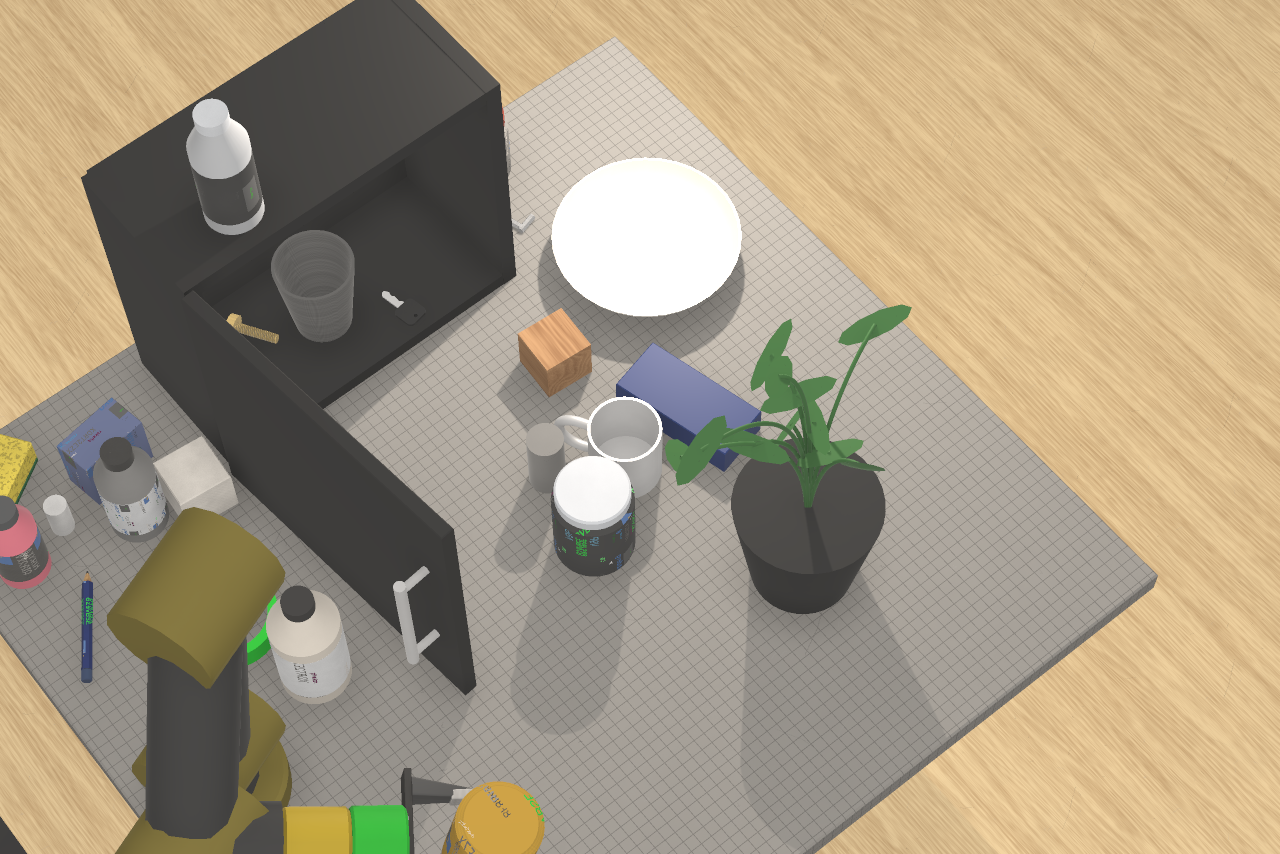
true distance the surface at (590, 4) to the mug near (622, 438): 1.5 m
the cup near (316, 283) camera distance: 2.6 m
the cylinder near (544, 455) range from camera: 2.5 m
